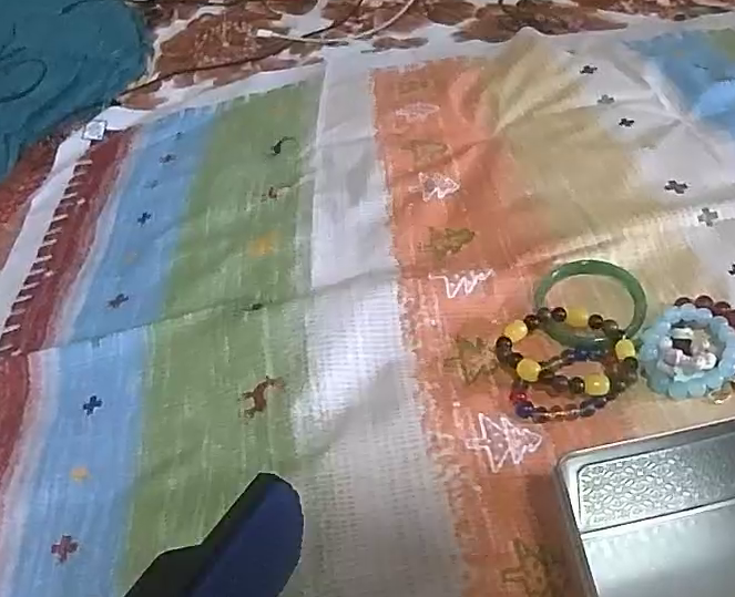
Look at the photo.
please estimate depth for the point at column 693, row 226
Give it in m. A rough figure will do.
0.45 m
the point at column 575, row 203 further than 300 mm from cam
yes
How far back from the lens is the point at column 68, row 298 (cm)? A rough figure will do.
55 cm
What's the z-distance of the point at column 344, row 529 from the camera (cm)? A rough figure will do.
33 cm
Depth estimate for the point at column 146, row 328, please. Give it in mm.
482 mm
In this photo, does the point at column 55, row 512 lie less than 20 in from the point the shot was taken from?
yes
